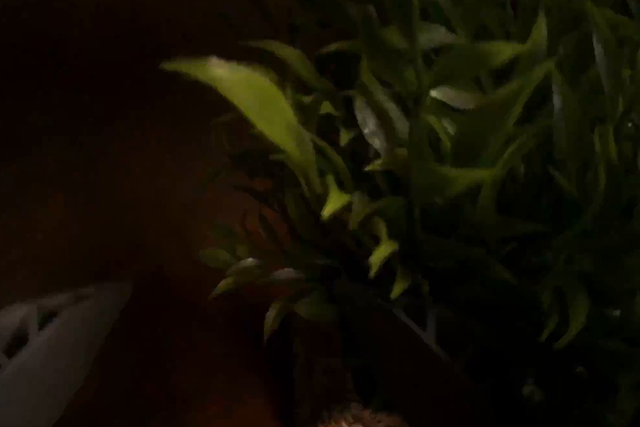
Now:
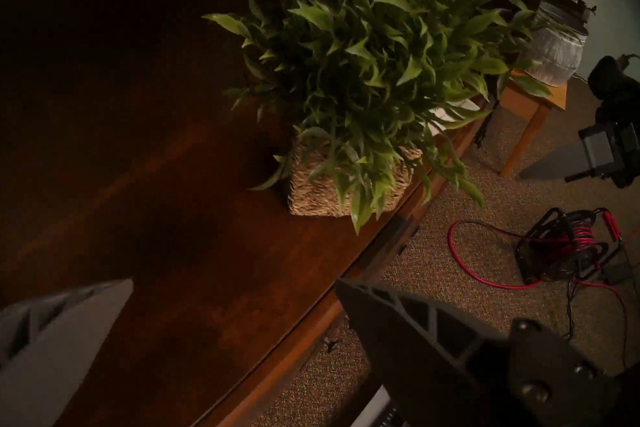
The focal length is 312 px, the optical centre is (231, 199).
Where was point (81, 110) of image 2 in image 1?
out of view
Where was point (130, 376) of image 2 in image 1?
out of view
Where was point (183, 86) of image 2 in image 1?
[146, 204]
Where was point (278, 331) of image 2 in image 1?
out of view
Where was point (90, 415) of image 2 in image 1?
out of view
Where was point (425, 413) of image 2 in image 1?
on the gripper
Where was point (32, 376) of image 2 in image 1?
on the gripper
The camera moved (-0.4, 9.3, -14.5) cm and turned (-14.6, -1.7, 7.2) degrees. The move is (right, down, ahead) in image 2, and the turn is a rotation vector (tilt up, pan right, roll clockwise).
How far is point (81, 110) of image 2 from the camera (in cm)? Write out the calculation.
In image 1: out of view, so can't triangulate
Depth ≈ 31.7 cm
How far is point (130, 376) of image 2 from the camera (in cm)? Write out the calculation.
In image 1: out of view, so can't triangulate
Depth ≈ 26.5 cm
